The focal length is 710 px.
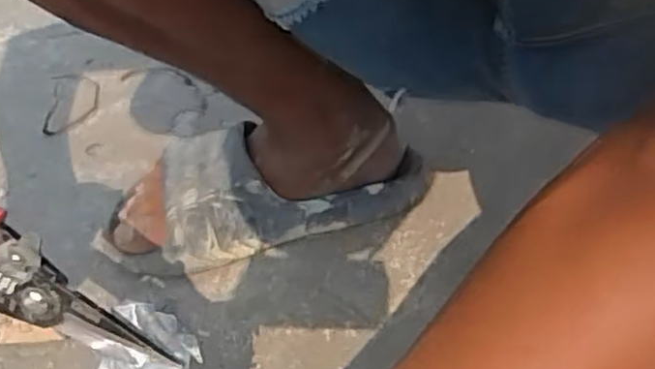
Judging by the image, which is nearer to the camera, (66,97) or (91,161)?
(91,161)

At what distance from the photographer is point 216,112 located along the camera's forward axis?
0.717 meters

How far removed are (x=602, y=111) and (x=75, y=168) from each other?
438 mm

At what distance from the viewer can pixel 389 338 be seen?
50.0cm

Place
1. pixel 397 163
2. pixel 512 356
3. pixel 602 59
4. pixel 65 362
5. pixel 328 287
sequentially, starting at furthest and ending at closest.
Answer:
pixel 397 163 → pixel 328 287 → pixel 65 362 → pixel 602 59 → pixel 512 356

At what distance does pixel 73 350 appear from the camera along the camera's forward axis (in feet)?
1.599

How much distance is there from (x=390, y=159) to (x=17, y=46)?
477 millimetres

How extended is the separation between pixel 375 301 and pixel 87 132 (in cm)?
33.3

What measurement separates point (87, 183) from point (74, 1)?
0.942 ft

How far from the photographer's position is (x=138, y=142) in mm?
664

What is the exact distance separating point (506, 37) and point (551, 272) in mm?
223

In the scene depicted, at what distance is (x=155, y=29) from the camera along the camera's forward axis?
381 millimetres

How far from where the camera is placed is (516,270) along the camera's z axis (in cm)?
26.2

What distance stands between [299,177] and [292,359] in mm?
134

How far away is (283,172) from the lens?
20.82 inches

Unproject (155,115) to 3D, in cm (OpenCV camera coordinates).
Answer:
(-17.1, -6.8, 69.8)

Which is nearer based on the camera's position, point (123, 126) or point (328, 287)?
point (328, 287)

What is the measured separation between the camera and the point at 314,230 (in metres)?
0.568

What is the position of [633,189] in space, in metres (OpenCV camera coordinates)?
(0.106, 0.002, 0.258)

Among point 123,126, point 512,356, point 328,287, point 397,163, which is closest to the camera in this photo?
point 512,356

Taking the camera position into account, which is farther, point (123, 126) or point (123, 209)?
point (123, 126)

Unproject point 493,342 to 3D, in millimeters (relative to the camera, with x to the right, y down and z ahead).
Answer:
(58, 55, 249)

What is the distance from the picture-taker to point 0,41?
0.804 m
